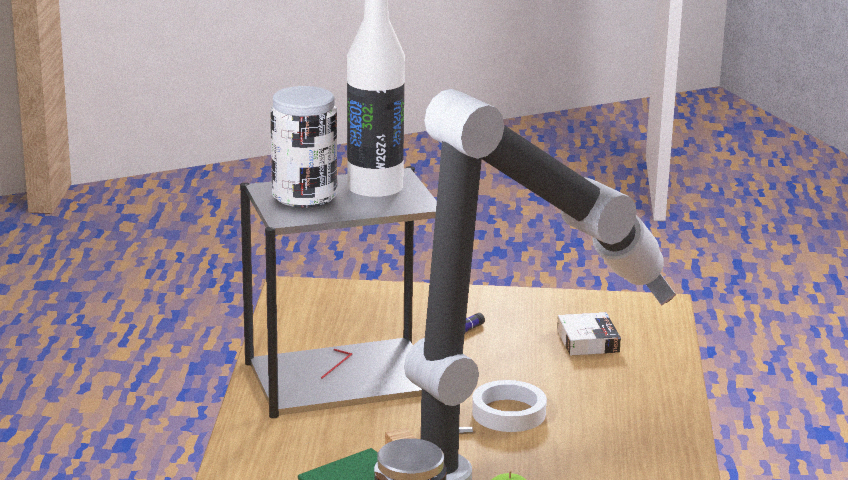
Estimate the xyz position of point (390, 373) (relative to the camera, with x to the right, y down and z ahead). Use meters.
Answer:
(-0.047, 0.187, 2.494)

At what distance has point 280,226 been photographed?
2294 millimetres

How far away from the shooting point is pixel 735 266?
181.27 inches

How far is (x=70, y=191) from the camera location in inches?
196.41

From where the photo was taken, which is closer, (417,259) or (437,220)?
(437,220)

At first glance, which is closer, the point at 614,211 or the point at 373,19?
the point at 614,211

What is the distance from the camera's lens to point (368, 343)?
2.576 m

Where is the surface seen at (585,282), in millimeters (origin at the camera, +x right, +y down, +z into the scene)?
(408, 107, 4501)

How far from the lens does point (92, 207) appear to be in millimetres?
4887

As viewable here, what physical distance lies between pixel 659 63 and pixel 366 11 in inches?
105.78

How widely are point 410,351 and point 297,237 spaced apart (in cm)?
257.8

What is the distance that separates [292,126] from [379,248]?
7.792 ft

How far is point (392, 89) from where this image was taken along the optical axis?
2337 mm

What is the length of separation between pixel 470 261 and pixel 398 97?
335 millimetres

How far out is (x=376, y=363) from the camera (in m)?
2.520

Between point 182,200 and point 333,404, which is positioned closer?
point 333,404

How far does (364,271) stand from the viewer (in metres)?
4.538

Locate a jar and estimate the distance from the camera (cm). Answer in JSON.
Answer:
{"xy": [303, 146], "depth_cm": 231.1}
